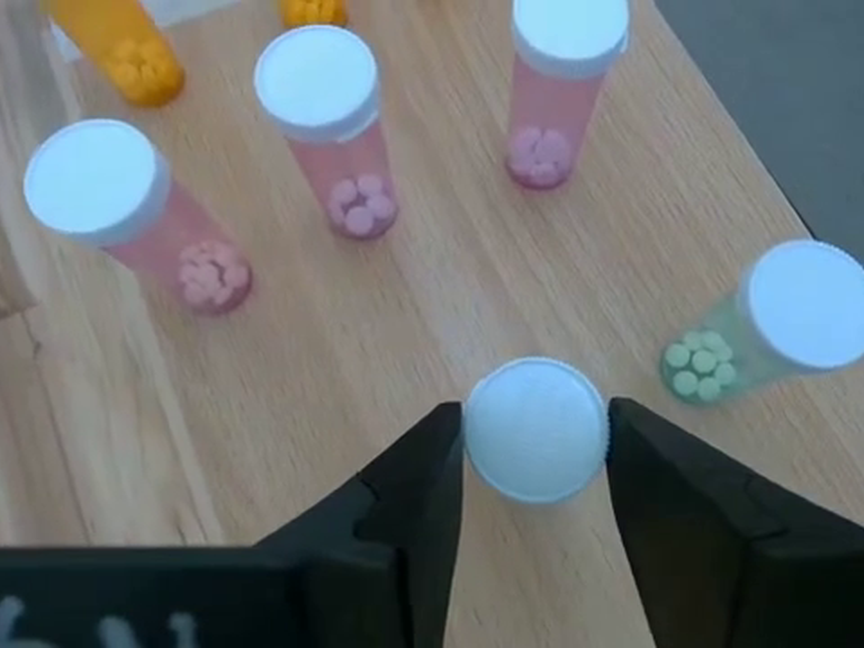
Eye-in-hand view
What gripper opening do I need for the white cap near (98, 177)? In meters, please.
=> 0.026 meters
